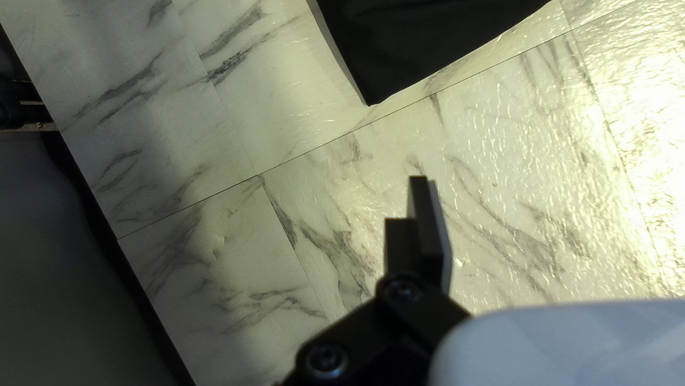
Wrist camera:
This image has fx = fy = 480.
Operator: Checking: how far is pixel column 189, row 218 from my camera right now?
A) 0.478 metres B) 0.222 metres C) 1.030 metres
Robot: A) 0.478 metres
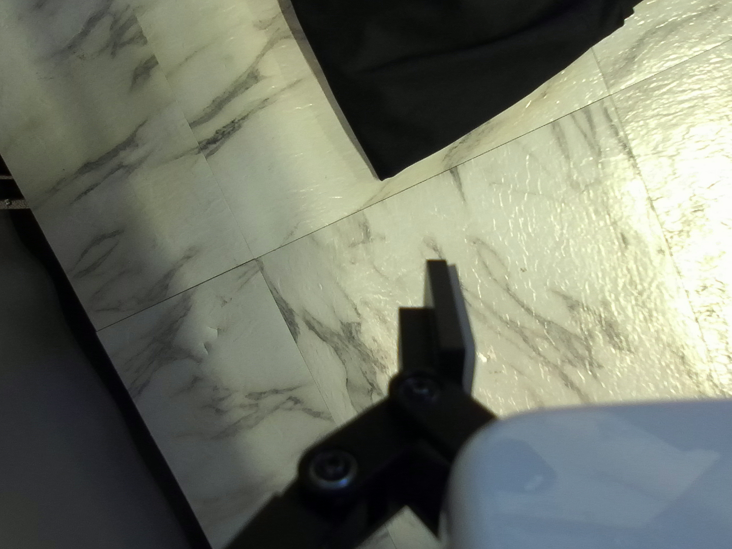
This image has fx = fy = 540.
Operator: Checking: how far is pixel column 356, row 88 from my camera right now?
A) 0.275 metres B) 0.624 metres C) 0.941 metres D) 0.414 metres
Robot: D) 0.414 metres
